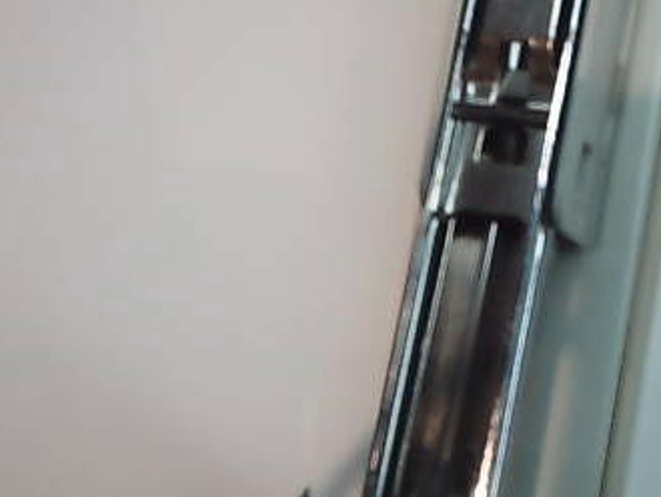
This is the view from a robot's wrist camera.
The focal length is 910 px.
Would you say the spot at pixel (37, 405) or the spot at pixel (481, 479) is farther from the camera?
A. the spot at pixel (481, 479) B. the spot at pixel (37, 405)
B.
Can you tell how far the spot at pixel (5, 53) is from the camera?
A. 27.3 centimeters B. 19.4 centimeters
B.
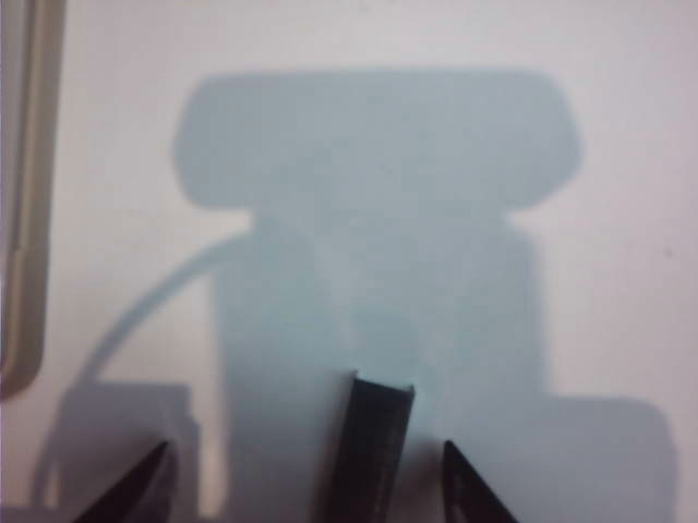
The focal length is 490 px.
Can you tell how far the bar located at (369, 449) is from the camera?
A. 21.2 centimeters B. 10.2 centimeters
B.
